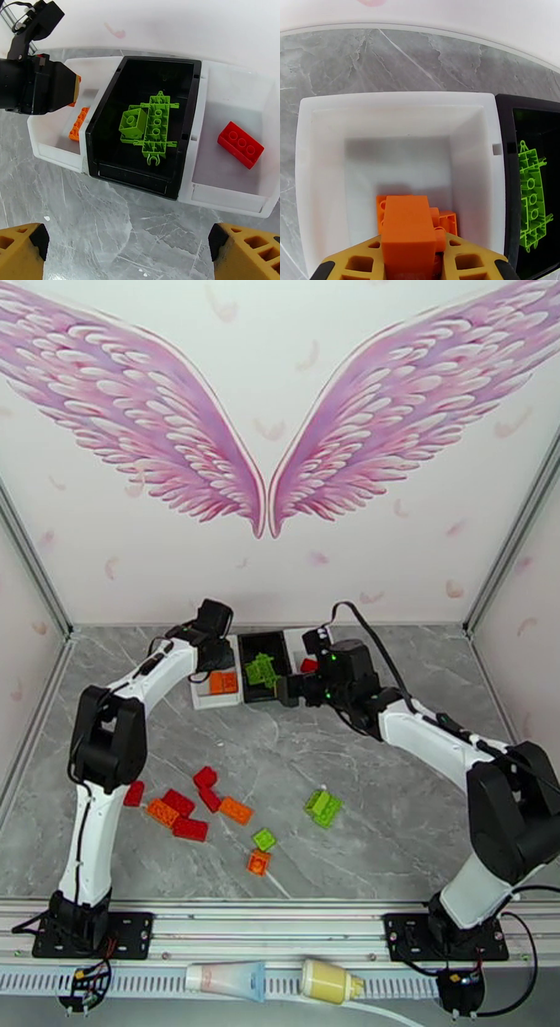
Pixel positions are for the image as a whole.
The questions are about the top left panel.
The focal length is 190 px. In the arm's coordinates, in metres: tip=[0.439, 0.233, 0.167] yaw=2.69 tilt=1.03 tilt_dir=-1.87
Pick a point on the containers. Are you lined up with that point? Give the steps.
Containers: at (232, 202)
Where the gripper would land if lowered vertically: (160, 240)
Gap right in the picture ≈ 0.088 m
Gap up in the picture ≈ 0.031 m
Picture right, in the arm's axes = (cos(yaw), sin(yaw)) = (cos(2.69), sin(2.69)) = (-0.900, 0.436)
Picture up, in the arm's axes = (-sin(yaw), cos(yaw)) = (-0.436, -0.900)
Move = gap right · picture right + gap up · picture up = 0.088 · (-0.900, 0.436) + 0.031 · (-0.436, -0.900) = (-0.093, 0.010) m
Goal = tip + move = (0.439, 0.233) + (-0.093, 0.010) = (0.346, 0.243) m
Length of the move = √((-0.093)² + 0.010²) = 0.094 m
Lined up (within 0.02 m)? 0.094 ≥ 0.02, so no
